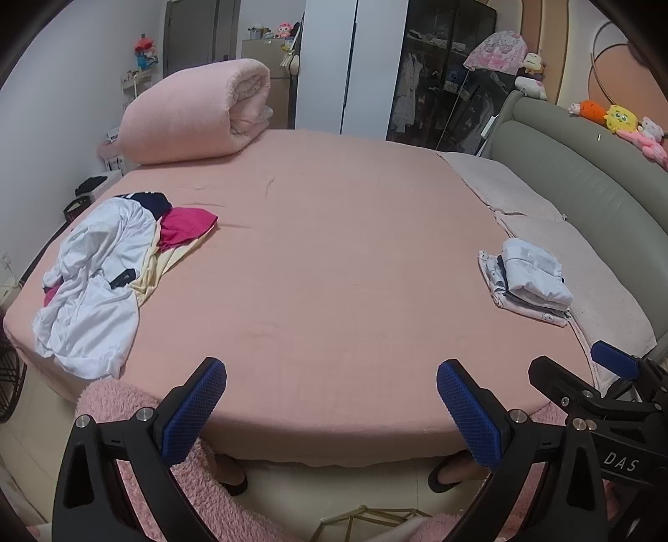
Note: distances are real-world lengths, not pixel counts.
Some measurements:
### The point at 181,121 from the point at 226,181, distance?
Approximately 30.8 cm.

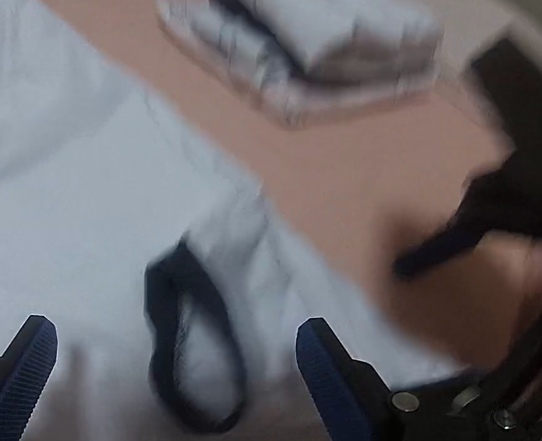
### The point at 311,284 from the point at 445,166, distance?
Approximately 18.6 cm.

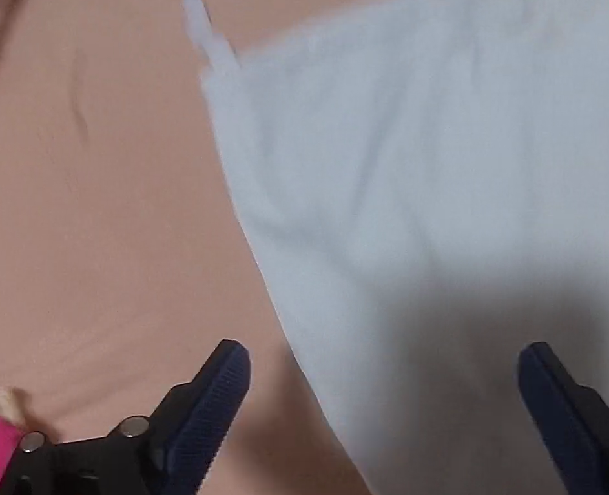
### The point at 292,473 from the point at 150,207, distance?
Approximately 11.2 cm.

